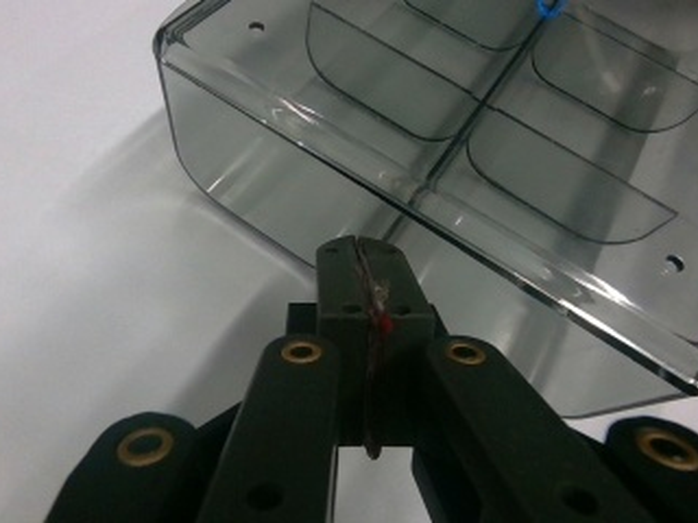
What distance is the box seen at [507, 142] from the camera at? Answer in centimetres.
The box seen at [507, 142] has a depth from the camera of 17 cm.
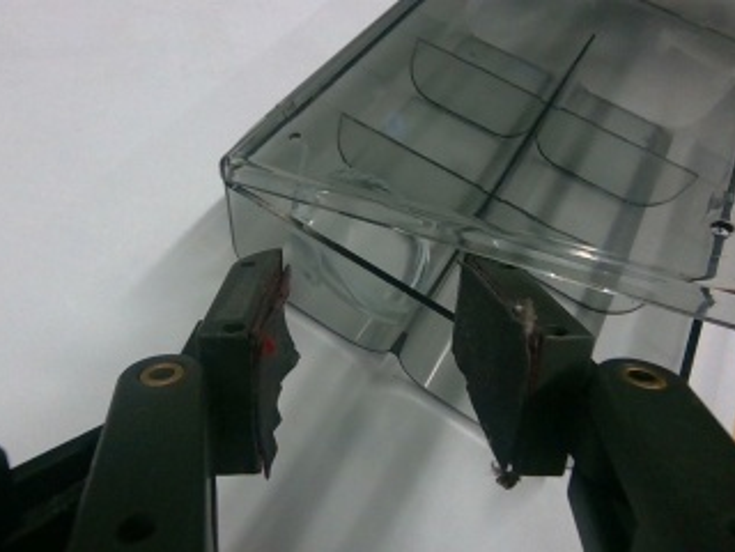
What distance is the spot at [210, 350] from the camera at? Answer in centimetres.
The spot at [210, 350] has a depth from the camera of 7 cm.
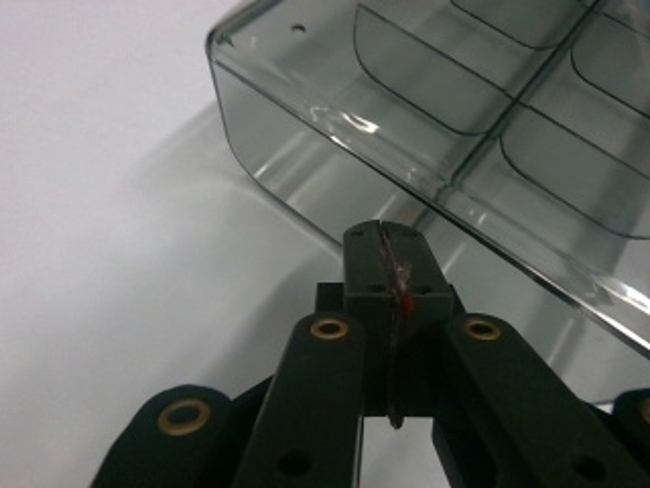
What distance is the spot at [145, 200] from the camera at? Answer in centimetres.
The spot at [145, 200] has a depth from the camera of 14 cm.
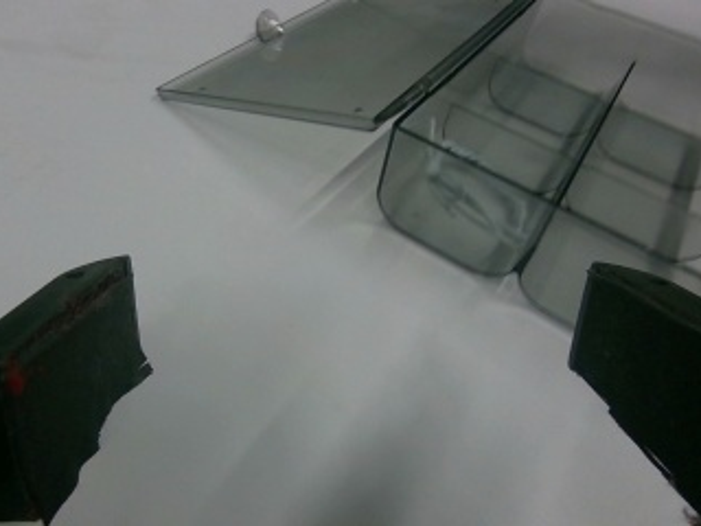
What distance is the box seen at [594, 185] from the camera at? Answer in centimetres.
The box seen at [594, 185] has a depth from the camera of 24 cm.
